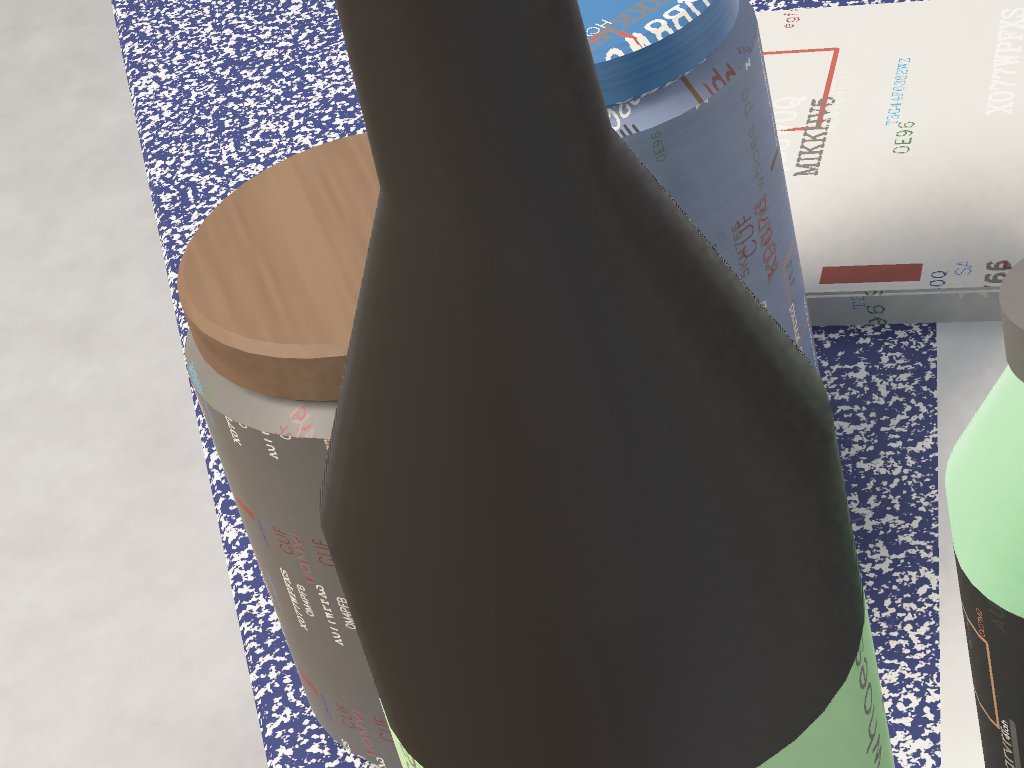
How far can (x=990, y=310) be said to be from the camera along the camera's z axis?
2.212ft

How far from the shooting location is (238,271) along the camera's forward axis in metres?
0.54

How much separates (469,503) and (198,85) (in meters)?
0.55

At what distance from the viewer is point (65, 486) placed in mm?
1786

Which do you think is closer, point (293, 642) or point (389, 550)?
point (389, 550)

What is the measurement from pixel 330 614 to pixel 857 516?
144 mm

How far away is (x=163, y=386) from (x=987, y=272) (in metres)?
1.24

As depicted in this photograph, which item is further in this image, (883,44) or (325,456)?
(883,44)

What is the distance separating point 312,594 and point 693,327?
0.23 meters

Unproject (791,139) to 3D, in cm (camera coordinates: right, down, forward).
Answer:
(8.1, -7.1, 74.5)

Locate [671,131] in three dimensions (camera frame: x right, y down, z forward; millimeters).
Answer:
(36, -56, 571)

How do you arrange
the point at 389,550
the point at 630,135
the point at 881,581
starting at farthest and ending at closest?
1. the point at 881,581
2. the point at 630,135
3. the point at 389,550

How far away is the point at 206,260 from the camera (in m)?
0.55

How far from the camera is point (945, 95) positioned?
74.6 cm

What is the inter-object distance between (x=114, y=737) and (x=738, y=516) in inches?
50.18

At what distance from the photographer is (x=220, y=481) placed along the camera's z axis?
0.69 m

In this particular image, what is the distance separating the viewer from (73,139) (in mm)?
2168

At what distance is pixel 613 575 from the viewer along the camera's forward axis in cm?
34.0

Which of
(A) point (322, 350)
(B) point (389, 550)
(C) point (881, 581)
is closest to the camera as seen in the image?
(B) point (389, 550)

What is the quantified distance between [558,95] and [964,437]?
185 mm

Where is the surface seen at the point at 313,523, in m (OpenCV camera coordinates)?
(-0.042, 0.029, 0.539)

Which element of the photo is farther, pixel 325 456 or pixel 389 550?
pixel 325 456

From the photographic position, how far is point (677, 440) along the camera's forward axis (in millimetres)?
340
